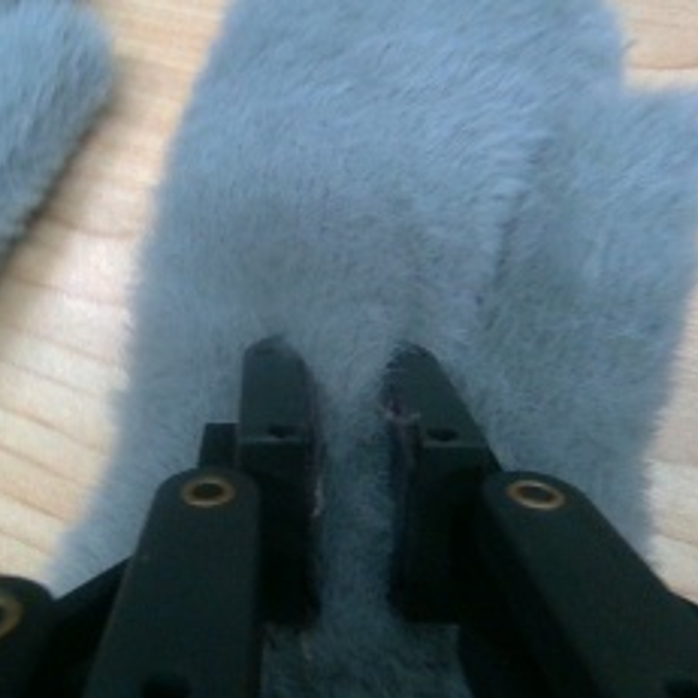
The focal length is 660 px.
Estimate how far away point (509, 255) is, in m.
0.120
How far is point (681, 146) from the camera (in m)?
0.138
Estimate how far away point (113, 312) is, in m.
0.132
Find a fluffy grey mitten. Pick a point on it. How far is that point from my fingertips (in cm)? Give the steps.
Where the fingertips would meet: pixel (319, 400), depth ≈ 11.2 cm
Fluffy grey mitten: pixel (436, 191), depth ≈ 12.5 cm
Forward = object depth - fingertip depth = 12.5 - 11.2 = 1.3 cm
Right of the fingertips ≈ 2.3 cm
Down from the fingertips ≈ -3.9 cm
Straight-line distance = √(forward² + right² + down²) = √(1.3² + 2.3² + (-3.9)²) = 4.7 cm
